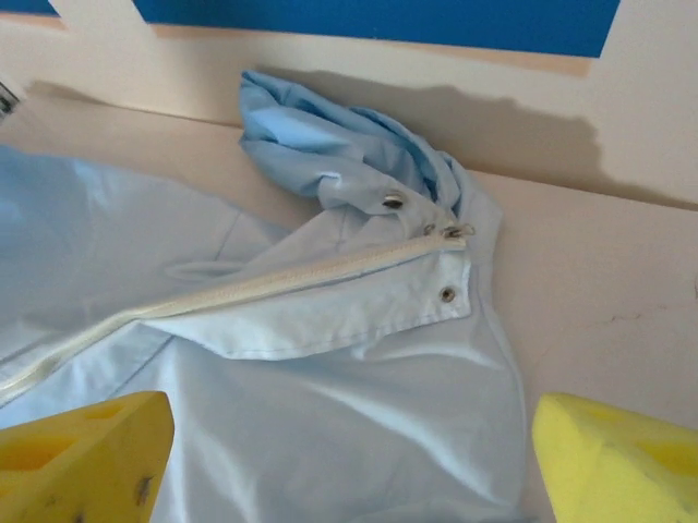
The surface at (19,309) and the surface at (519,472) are 46.9 centimeters apart.
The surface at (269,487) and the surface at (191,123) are 43.9 centimeters apart.
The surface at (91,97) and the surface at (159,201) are 25.2 centimeters apart.
